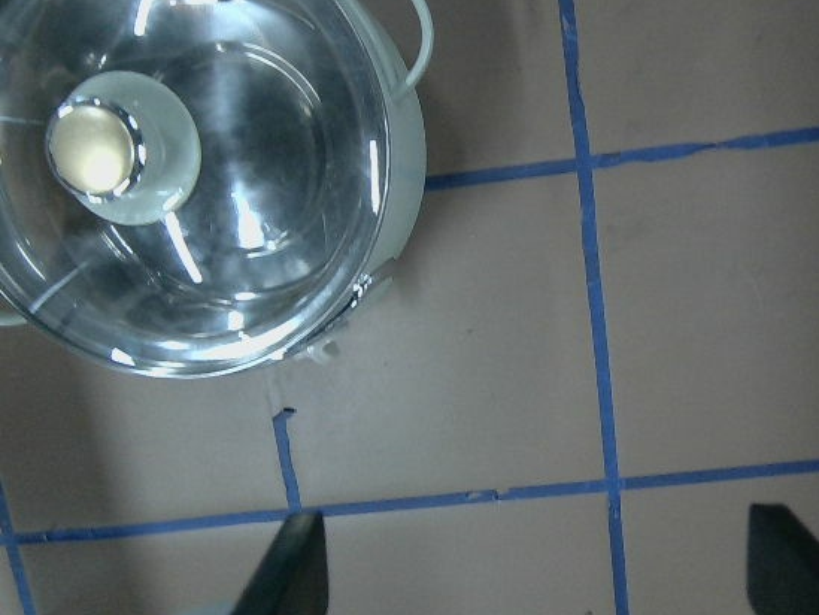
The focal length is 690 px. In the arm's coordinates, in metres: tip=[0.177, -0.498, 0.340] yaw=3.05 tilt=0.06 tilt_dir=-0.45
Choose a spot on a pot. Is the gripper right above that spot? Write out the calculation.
Pot: pixel (391, 184)
Spot straight below the gripper: (524, 310)
Gap right in the picture: about -0.069 m
Gap up in the picture: about 0.087 m
Picture right, in the arm's axes = (cos(yaw), sin(yaw)) = (cos(3.05), sin(3.05)) = (-0.996, 0.091)
Picture up, in the arm's axes = (-sin(yaw), cos(yaw)) = (-0.091, -0.996)
Move = gap right * picture right + gap up * picture up = -0.069 * (-0.996, 0.091) + 0.087 * (-0.091, -0.996) = (0.061, -0.093) m
New position = tip + move = (0.177, -0.498) + (0.061, -0.093) = (0.238, -0.591) m
Length of the move = sqrt(0.061^2 + (-0.093)^2) = 0.111 m
Lined up (within 0.02 m)? 0.111 >= 0.02, so no
